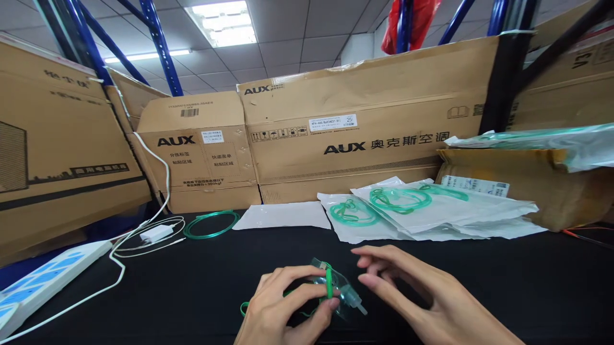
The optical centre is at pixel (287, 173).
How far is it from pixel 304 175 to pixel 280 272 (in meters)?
0.353

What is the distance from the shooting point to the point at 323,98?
18.38 inches

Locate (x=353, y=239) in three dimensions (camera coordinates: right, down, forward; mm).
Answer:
(140, 184, 319)

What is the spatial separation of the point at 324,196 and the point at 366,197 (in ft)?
0.423

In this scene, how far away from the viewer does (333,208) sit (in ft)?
1.503

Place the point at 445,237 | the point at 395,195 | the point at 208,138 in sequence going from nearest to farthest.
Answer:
1. the point at 445,237
2. the point at 395,195
3. the point at 208,138

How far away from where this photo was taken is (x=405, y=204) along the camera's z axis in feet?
1.298

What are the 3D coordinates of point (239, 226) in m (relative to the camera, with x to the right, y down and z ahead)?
(-0.127, 0.186, 0.400)

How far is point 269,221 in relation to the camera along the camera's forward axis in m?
0.416

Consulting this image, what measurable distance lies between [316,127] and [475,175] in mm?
451

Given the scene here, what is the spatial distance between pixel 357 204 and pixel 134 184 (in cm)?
74.2

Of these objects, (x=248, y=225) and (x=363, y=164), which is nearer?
(x=248, y=225)

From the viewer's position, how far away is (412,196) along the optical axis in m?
0.415

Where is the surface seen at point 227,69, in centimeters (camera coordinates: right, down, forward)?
(-85.2, -197.7, 216.3)

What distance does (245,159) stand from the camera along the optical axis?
508 millimetres

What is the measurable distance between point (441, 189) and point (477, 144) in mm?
170

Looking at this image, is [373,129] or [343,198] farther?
[343,198]

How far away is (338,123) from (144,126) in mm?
625

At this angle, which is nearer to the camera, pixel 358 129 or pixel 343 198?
pixel 358 129

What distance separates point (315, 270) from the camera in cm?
19.6

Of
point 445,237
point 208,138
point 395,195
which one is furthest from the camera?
point 208,138

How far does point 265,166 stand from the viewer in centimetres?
51.1

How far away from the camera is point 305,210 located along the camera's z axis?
472 mm
